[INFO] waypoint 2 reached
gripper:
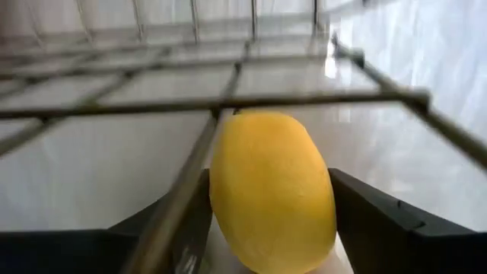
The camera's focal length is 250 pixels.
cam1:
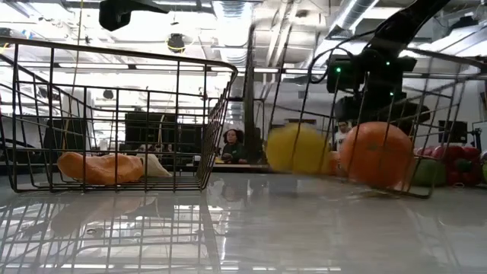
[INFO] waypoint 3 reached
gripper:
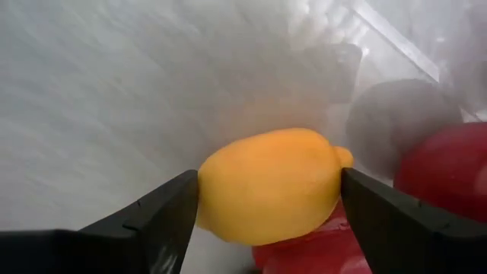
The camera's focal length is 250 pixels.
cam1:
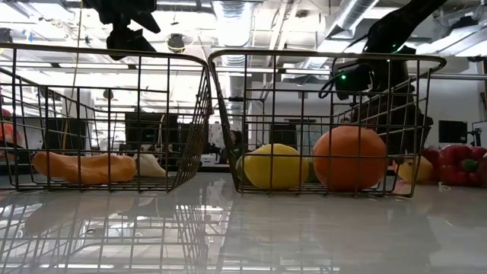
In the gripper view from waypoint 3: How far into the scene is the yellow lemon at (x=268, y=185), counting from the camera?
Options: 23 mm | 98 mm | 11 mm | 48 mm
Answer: 98 mm
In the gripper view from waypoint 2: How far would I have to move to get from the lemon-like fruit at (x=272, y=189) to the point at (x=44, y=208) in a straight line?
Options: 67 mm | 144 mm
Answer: 144 mm
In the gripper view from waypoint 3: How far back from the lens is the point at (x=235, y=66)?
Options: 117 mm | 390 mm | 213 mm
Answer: 117 mm
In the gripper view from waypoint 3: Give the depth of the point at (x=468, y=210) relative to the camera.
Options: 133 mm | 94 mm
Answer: 94 mm
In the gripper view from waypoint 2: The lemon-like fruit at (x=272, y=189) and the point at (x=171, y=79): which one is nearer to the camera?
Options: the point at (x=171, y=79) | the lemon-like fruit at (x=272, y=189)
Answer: the lemon-like fruit at (x=272, y=189)
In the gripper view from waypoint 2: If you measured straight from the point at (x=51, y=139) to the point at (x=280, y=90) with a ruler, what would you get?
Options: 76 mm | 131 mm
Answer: 131 mm
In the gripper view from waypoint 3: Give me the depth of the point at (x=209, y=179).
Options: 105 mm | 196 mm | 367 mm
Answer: 105 mm
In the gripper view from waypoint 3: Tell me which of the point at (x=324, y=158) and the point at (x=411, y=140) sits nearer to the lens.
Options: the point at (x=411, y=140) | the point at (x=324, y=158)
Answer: the point at (x=324, y=158)
